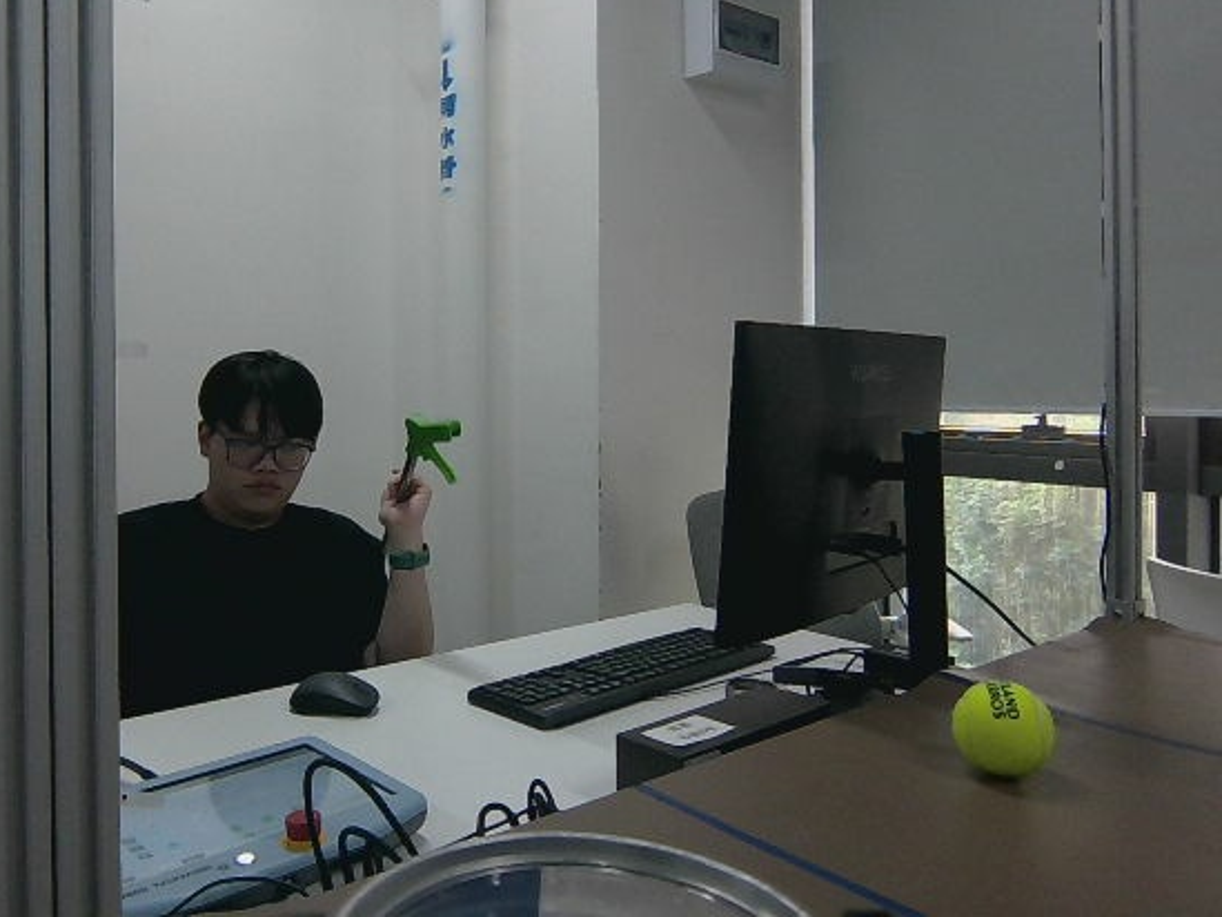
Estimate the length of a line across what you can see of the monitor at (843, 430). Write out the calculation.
True span ≈ 32.1 cm
Opposite edges: (832, 618), (850, 329)
Apparent span = √((850 − 832)² + (618 − 329)²) = 290 px
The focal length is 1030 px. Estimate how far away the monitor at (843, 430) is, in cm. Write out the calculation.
Depth = focal length × true span ÷ apparent span = 1030 × 32.1 ÷ 290 = 114.0 cm
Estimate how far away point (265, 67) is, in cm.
264.3
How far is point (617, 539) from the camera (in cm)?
248.1
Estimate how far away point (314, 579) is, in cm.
163.3
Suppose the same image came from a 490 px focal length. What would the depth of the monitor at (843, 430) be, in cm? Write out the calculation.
Depth = focal length × true span ÷ apparent span = 490 × 32.1 ÷ 290 = 54.2 cm
